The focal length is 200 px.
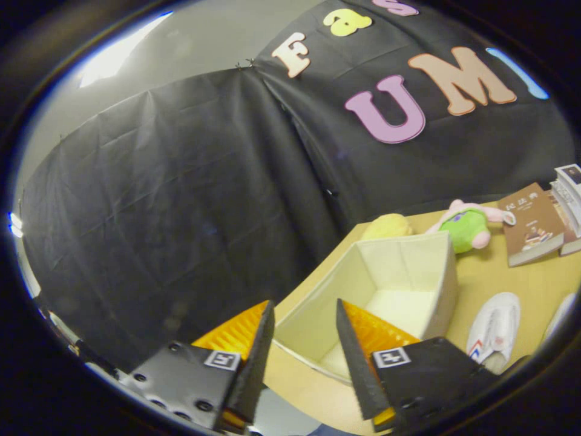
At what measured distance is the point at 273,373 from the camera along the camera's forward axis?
0.940 ft

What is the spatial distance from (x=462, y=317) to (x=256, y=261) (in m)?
0.743

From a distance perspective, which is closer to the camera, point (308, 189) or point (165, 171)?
point (165, 171)

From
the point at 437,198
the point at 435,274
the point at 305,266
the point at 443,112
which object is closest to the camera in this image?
the point at 435,274

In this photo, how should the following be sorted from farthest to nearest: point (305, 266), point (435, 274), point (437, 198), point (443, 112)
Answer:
point (305, 266) → point (437, 198) → point (443, 112) → point (435, 274)

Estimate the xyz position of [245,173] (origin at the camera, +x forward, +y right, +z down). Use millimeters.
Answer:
(871, -208, -232)

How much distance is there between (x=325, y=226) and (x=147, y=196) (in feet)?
2.739

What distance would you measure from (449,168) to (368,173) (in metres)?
0.400

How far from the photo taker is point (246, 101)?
0.930 metres

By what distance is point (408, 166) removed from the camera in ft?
2.363

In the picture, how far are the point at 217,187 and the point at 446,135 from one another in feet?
3.189

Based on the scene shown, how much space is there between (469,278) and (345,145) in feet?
2.821

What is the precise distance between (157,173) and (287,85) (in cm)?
92.0

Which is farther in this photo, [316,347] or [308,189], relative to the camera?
[308,189]

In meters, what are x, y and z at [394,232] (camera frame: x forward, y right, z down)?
(0.480, 0.279, 0.042)

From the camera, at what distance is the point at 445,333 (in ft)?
0.618

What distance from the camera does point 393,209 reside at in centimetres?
87.3

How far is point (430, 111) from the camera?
52.4 centimetres

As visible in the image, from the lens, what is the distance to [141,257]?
23.74 inches

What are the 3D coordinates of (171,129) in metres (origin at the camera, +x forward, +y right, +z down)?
(0.731, -0.576, -0.481)

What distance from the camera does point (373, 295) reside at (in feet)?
1.230

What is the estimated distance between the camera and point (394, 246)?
0.314m

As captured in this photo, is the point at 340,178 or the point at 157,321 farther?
the point at 340,178
